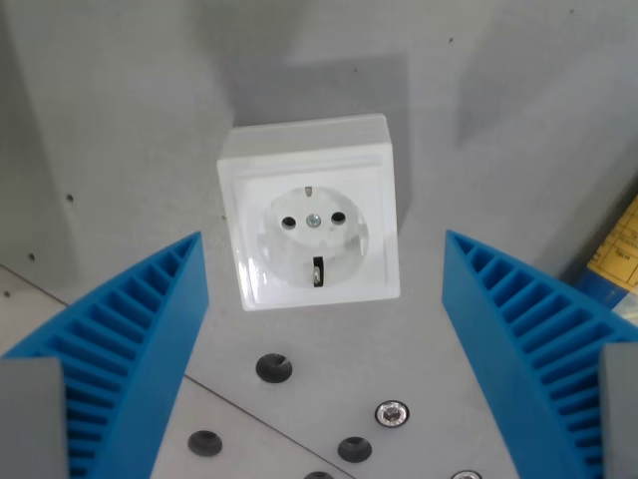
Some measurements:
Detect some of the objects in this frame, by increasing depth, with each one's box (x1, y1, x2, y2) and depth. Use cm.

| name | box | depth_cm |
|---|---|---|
| white power socket | [217, 115, 400, 310] | 22.1 |
| metal screw | [306, 214, 321, 228] | 22.8 |
| yellow and blue object | [575, 197, 638, 309] | 24.9 |
| metal screw | [375, 401, 410, 428] | 31.0 |

